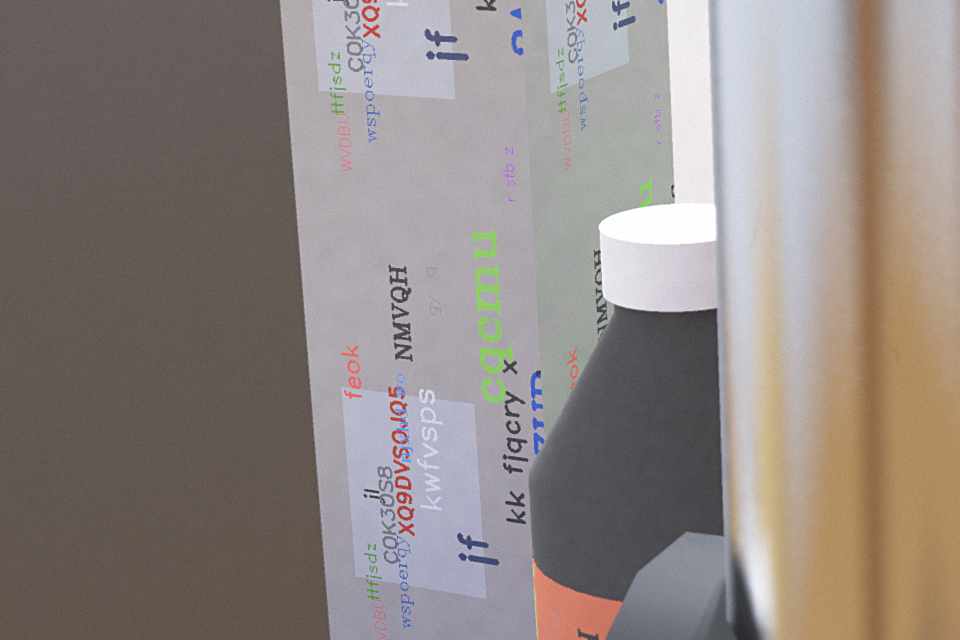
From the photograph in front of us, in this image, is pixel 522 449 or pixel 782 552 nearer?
pixel 782 552

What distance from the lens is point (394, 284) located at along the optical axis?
2.103 feet

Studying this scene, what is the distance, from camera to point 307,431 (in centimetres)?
230.8

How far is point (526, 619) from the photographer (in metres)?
0.65

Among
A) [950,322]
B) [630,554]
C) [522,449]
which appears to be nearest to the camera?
[950,322]

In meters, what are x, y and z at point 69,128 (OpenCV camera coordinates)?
(-0.326, -0.152, 2.191)

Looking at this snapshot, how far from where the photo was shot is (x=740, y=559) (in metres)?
0.33

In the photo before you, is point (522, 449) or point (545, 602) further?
point (522, 449)

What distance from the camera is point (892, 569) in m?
0.31

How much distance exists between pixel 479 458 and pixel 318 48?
0.334 feet

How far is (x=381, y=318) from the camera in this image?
0.65 metres

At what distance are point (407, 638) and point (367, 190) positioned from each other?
4.38 inches

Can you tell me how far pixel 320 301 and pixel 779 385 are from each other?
13.56 inches

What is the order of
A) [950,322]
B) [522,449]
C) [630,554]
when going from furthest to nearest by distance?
[522,449]
[630,554]
[950,322]

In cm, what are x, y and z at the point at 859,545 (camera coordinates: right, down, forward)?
(4.3, 2.6, 31.4)

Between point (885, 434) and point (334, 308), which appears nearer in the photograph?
point (885, 434)

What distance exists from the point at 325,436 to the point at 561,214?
84 millimetres

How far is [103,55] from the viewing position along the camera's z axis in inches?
85.95

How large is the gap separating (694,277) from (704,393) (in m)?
0.02

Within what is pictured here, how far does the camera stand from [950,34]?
0.969 ft

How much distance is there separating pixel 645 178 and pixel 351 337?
0.263ft

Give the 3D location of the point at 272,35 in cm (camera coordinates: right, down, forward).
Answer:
(-16.7, -22.8, 221.5)

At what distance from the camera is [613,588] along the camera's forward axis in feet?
1.68
